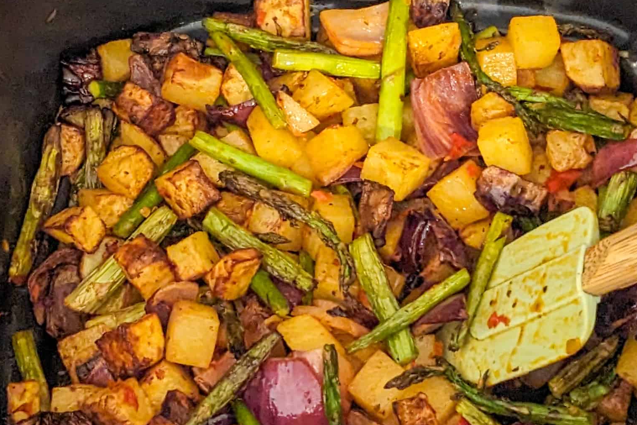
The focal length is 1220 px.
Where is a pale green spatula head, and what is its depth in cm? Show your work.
Pixel: (532, 303)
Opposite edges: (477, 383), (594, 212)
Span in pixels = √((594 − 477)² + (383 − 212)²) = 207 px
True span ≈ 6.7 cm
Depth = focal length × true span ÷ span in pixels = 1220 × 6.7 ÷ 207 = 39.5 cm
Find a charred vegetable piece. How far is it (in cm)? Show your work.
Pixel: (38, 205)
Opposite edges: (16, 283), (58, 126)
Span in pixels = √((58 − 16)² + (283 − 126)²) = 163 px
True span ≈ 5.9 cm
Depth = focal length × true span ÷ span in pixels = 1220 × 5.9 ÷ 163 = 44.2 cm
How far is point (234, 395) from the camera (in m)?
0.405
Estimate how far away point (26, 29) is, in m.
0.427
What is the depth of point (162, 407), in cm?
40.8
